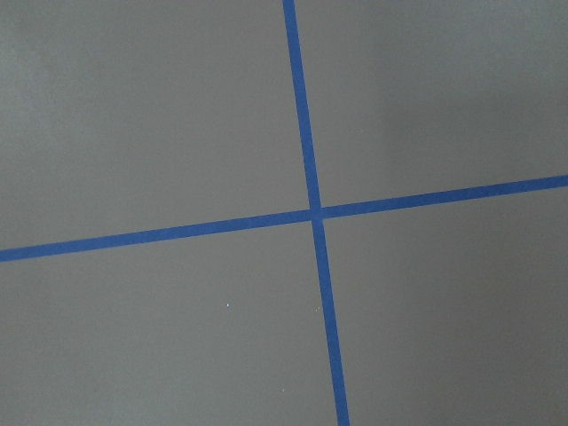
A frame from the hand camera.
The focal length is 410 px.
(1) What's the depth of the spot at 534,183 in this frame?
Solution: 0.362 m
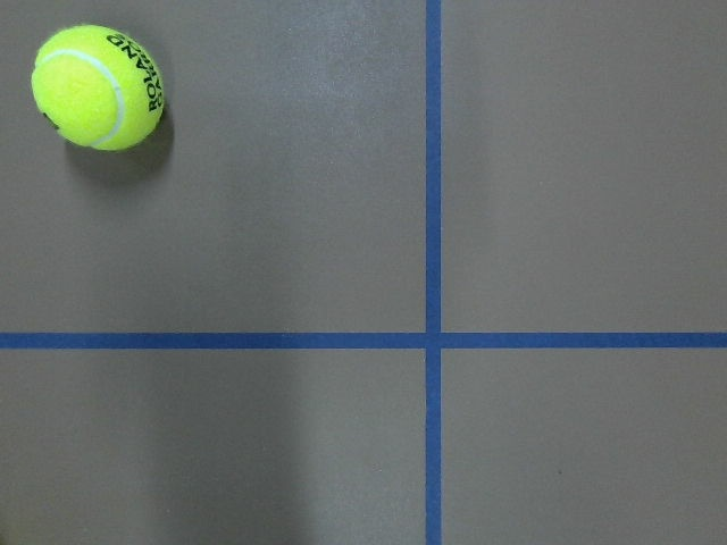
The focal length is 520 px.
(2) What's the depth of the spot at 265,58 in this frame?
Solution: 0.342 m
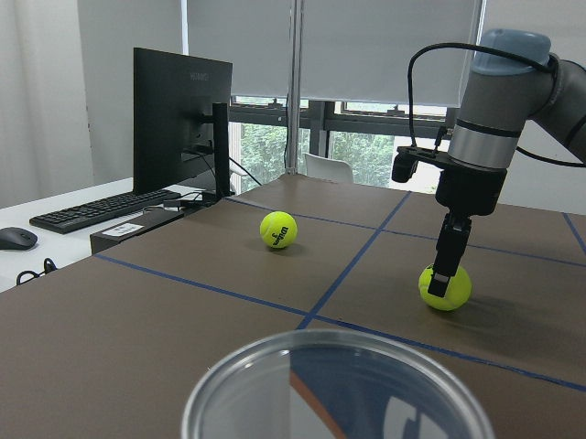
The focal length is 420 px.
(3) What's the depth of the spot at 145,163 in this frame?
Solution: 0.943 m
